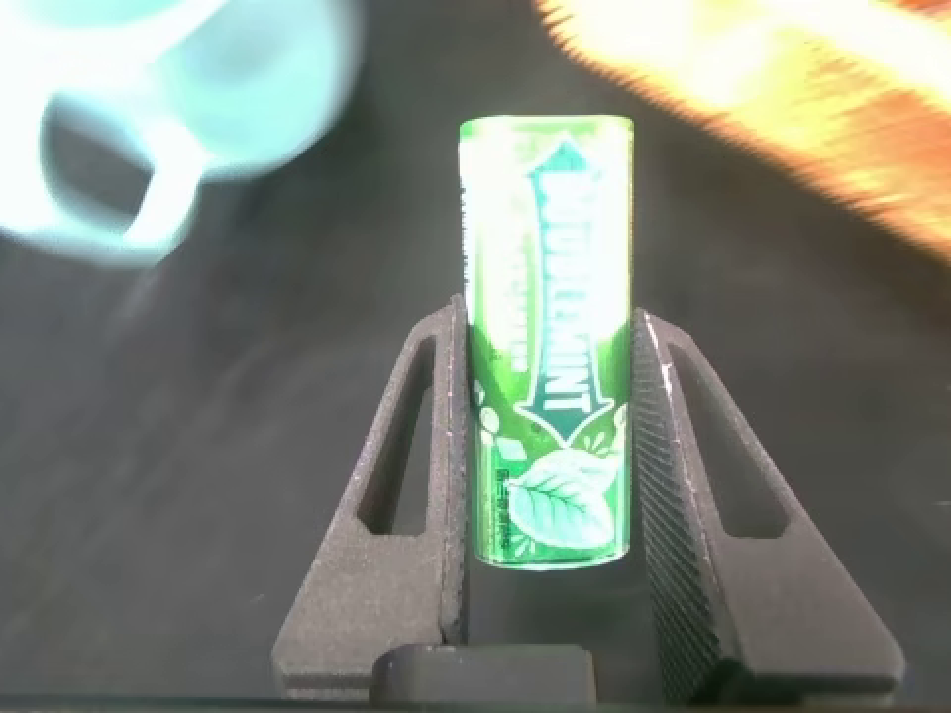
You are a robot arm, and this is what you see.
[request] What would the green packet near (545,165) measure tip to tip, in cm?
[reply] 7.5 centimeters.
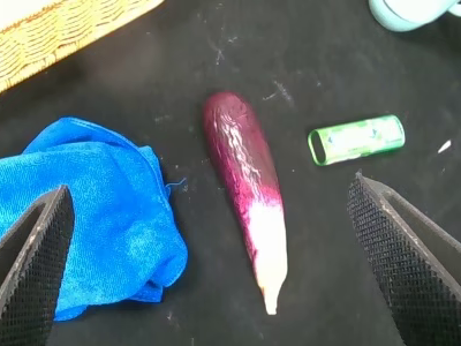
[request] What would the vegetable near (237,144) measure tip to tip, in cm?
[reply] 15.0 centimeters.
